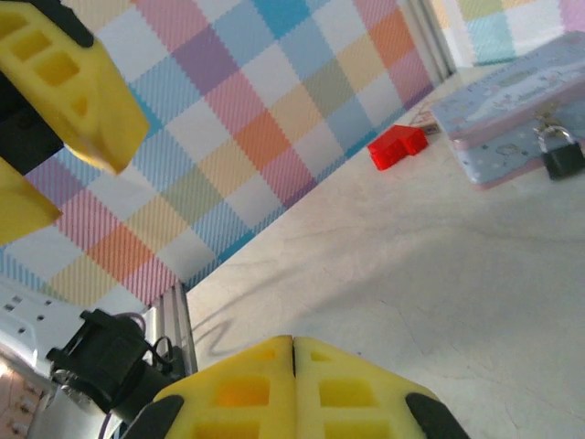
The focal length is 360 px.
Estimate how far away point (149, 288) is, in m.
0.716
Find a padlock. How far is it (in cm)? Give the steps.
Location: (565, 160)
Opposite edges: (550, 126), (570, 175)
Span in the image = sqrt((570 - 550)^2 + (175 - 126)^2) = 53 px
Physical span: about 5.3 cm
Distance = focal length * physical span / span in the image = 360 * 5.3 / 53 = 36.0 cm
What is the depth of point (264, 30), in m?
0.657
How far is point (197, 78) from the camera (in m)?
0.641
